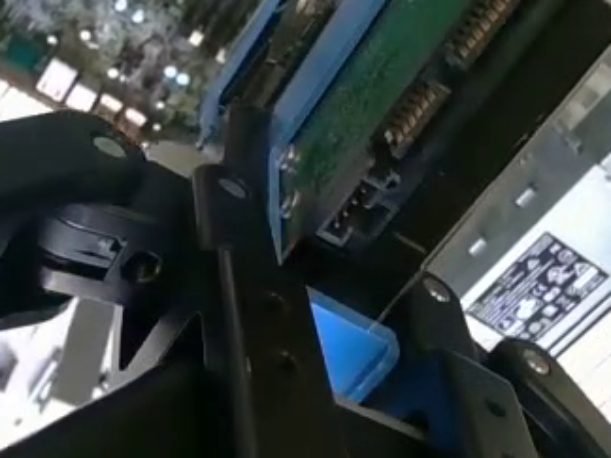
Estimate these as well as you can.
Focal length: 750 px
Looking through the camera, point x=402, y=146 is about 5 in away.
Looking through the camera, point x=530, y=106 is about 5 in away.
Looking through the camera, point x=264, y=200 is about 5 in away.
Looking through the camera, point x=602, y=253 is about 16 in away.
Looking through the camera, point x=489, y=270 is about 16 in away.
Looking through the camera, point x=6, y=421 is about 27 in away.
